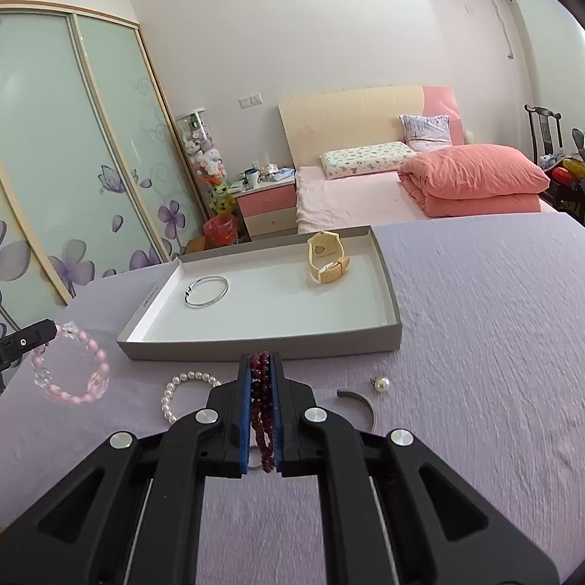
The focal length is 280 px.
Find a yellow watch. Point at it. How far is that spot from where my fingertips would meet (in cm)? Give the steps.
Where the fingertips would meet: pixel (262, 368), depth ≈ 12.9 cm
Yellow watch: pixel (324, 243), depth ≈ 38.2 cm
Forward = object depth - fingertip depth = 38.2 - 12.9 = 25.3 cm
Right of the fingertips ≈ 9.0 cm
Down from the fingertips ≈ -10.4 cm
Distance = √(forward² + right² + down²) = √(25.3² + 9.0² + (-10.4)²) = 28.8 cm
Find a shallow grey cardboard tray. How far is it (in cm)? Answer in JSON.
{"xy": [377, 339], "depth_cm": 22.9}
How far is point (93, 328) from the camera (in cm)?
43.5
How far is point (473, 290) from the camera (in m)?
0.256
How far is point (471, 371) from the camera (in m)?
0.186
